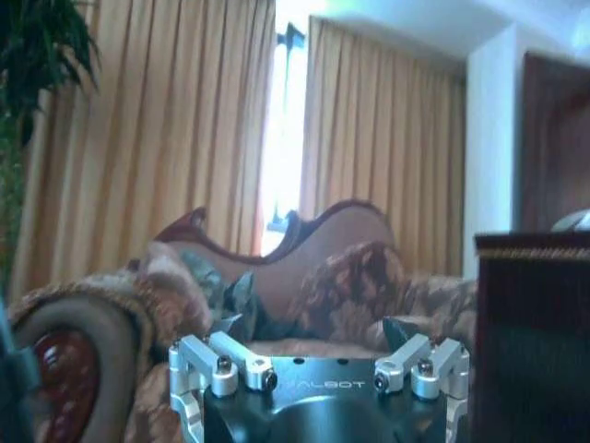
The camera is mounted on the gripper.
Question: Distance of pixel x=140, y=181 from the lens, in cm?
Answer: About 219.1 cm

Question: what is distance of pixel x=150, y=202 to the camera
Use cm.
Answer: About 220.5 cm

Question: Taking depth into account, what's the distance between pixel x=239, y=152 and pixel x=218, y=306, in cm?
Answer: About 125.9 cm

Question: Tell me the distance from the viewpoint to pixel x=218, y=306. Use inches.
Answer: About 54.7 in

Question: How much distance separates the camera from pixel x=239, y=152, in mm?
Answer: About 2418 mm

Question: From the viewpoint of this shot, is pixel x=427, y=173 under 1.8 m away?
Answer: No

